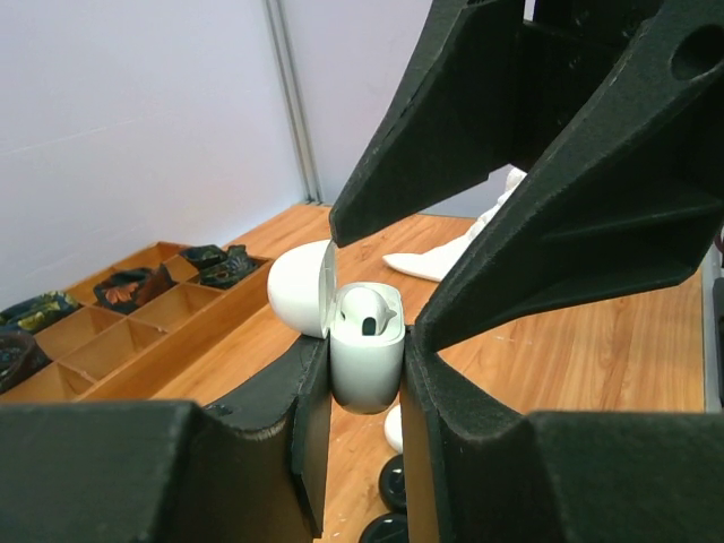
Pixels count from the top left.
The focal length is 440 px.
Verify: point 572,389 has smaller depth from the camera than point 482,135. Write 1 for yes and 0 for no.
0
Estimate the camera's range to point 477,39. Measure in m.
0.127
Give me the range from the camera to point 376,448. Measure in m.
0.362
